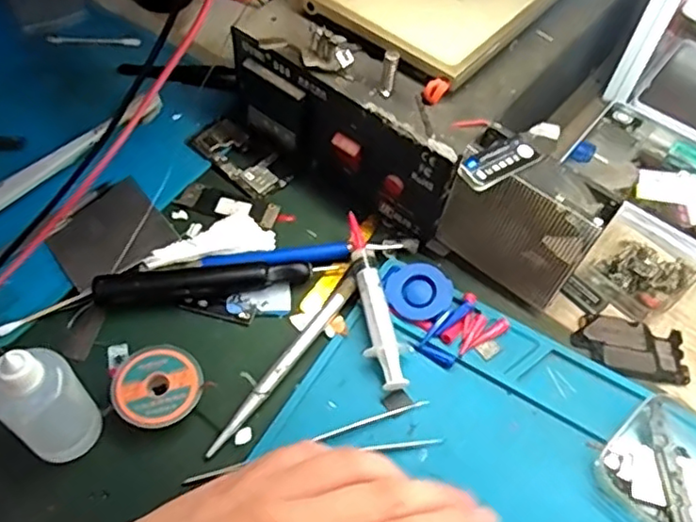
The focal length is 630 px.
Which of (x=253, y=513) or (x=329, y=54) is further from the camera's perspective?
(x=329, y=54)

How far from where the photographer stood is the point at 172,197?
0.411 meters

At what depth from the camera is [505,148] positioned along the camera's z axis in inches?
12.91

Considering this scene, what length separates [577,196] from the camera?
0.326m

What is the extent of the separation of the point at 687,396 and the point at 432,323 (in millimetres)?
146

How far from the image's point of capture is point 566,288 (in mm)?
390

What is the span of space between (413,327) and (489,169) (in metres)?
0.100

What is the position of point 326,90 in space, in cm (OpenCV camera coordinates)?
(-1.3, -9.8, 36.2)

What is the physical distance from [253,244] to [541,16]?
0.228 meters

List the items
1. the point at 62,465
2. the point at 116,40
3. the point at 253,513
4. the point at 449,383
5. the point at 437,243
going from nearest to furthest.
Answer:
the point at 253,513
the point at 62,465
the point at 449,383
the point at 437,243
the point at 116,40

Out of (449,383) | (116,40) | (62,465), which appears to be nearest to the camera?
(62,465)

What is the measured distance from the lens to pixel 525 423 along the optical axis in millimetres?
340

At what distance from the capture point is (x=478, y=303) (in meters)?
0.369

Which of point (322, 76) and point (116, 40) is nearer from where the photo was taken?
point (322, 76)

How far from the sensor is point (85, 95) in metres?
0.449

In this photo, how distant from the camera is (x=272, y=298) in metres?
0.375

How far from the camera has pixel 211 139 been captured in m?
0.437

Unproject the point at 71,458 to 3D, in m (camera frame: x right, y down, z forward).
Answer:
(-0.139, 0.099, 0.313)

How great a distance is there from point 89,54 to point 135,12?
53 mm

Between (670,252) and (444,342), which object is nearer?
(444,342)

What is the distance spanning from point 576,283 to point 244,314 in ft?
0.676

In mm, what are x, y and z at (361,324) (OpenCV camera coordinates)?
(8, 37, 367)

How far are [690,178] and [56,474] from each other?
441 millimetres
